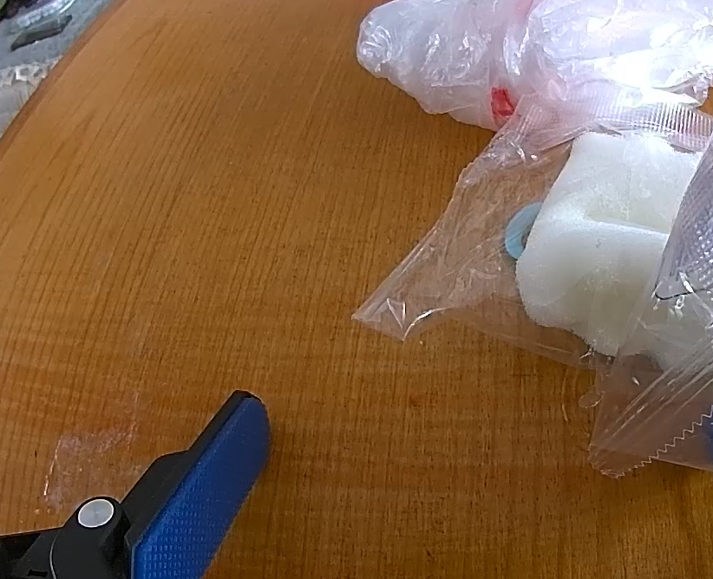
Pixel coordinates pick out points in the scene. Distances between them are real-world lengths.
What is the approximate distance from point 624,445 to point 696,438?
18 mm

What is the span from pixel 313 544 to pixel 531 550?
0.04m

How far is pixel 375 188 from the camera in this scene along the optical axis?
15.1cm

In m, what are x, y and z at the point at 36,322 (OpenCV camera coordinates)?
(-0.106, 0.012, 0.152)

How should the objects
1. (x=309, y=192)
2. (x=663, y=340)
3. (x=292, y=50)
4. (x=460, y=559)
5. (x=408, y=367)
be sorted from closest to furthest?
(x=663, y=340), (x=460, y=559), (x=408, y=367), (x=309, y=192), (x=292, y=50)

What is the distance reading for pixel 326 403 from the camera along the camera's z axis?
120mm

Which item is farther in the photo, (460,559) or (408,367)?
(408,367)

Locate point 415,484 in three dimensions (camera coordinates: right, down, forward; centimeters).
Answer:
(1.1, 4.0, 10.6)

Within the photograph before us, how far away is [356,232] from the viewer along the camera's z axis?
0.14m

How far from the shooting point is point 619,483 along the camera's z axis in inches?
3.76

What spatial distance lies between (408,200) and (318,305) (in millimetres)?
39

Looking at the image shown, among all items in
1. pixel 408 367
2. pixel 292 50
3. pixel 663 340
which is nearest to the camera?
pixel 663 340

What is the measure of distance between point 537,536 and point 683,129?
0.10 meters

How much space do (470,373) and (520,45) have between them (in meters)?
0.08

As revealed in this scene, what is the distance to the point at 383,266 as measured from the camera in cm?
13.6

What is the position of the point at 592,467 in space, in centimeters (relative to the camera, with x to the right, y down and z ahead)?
(4.7, 3.8, 9.9)

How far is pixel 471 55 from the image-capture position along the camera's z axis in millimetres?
133

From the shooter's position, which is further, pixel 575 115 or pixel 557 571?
pixel 575 115

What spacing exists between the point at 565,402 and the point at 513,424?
0.49 inches

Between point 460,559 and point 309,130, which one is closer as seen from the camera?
point 460,559

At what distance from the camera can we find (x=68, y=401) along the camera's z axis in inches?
5.28

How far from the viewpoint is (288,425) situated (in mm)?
119

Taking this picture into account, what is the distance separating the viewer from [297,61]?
7.71 inches
